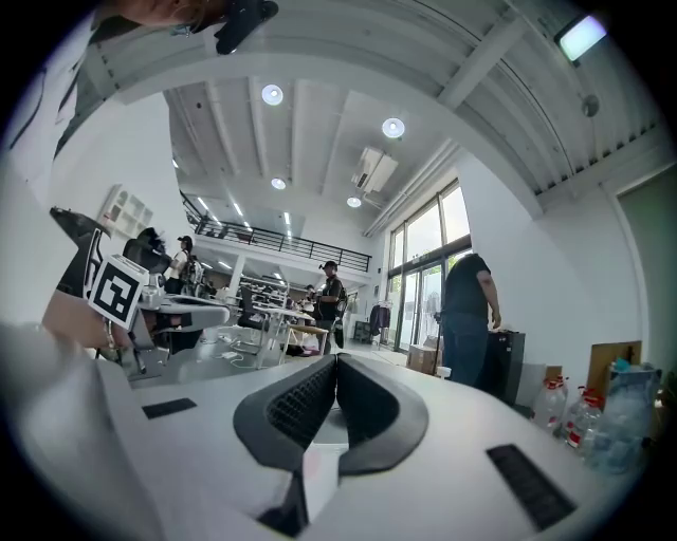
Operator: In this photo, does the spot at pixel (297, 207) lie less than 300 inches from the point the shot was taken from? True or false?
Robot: True.
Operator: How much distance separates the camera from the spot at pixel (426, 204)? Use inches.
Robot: About 172.0 inches from the camera.
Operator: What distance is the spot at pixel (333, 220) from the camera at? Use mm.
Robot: I'd estimate 6778 millimetres.
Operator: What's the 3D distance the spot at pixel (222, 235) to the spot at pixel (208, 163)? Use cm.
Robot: Somewhere around 347.1 centimetres.
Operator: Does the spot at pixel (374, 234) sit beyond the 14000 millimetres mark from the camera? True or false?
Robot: False.
